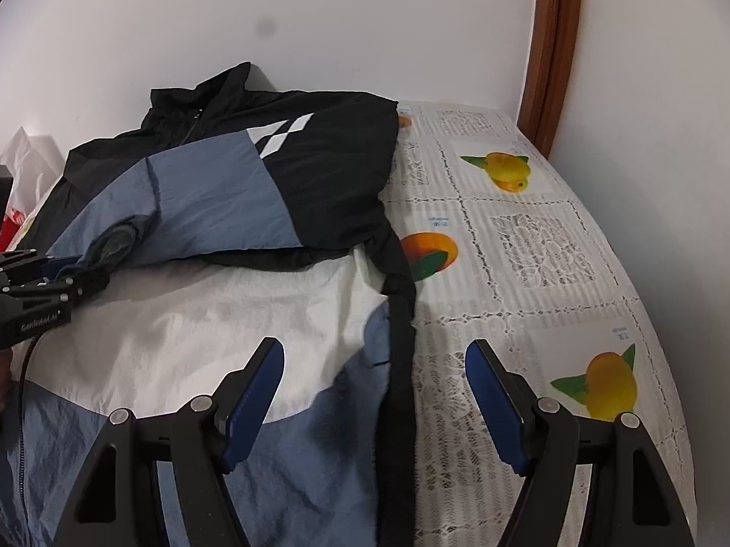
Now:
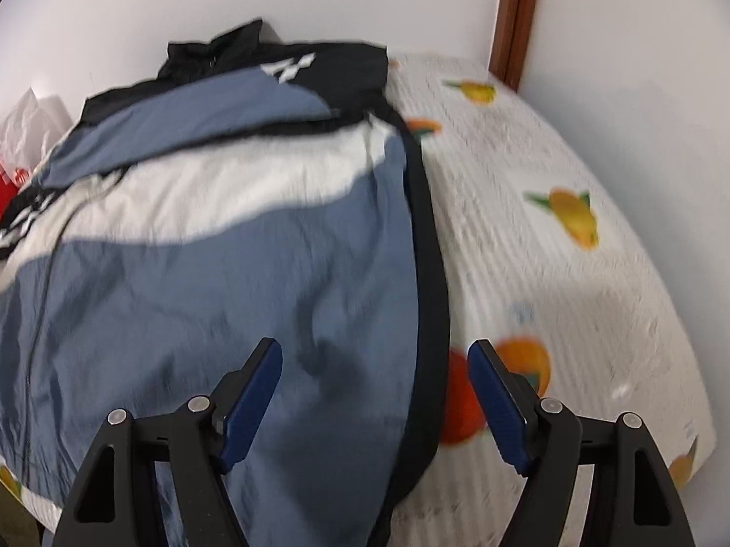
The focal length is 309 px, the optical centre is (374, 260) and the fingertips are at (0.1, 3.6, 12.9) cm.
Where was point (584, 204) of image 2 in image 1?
[627, 370]
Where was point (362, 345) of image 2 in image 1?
out of view
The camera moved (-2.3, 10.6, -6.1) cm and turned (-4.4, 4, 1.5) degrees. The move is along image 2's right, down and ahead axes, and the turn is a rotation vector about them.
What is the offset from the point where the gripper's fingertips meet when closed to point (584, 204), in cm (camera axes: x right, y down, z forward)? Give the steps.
Match in image 1: (627, 370)
Lens distortion: too large to triangulate
Depth ≈ 21.3 cm
Right of the camera ≈ 17.7 cm
Down from the camera ≈ -4.7 cm
From the fingertips = (right, down, depth) - fingertips = (17.7, -4.7, 21.3) - (0.1, 3.6, 12.9) = (17.6, -8.3, 8.4) cm
If I closed now, would that point be between the fingertips? no
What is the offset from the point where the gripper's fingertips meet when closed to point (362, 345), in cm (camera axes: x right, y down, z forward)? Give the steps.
Match in image 1: out of view, so can't triangulate
Depth ≈ 13.6 cm
Right of the camera = (x - centre x) * depth / focal length = (362 - 374) * 13.6 / 309 = -0.5 cm
Down from the camera = (y - centre y) * depth / focal length = (345 - 260) * 13.6 / 309 = 3.7 cm
From the fingertips = (right, down, depth) - fingertips = (-0.5, 3.7, 13.6) - (0.1, 3.6, 12.9) = (-0.6, 0.1, 0.7) cm
If I closed now, would that point be between the fingertips? maybe
